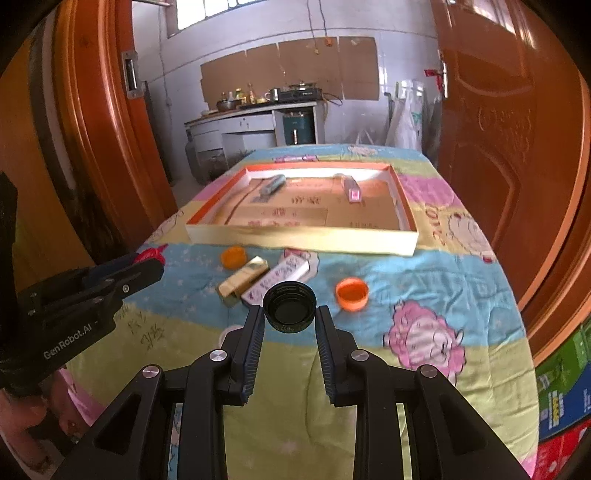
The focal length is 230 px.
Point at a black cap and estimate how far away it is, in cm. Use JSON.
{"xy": [290, 306], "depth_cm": 12.8}
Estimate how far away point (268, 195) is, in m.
0.383
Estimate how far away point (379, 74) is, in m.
1.463
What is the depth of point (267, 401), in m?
0.143
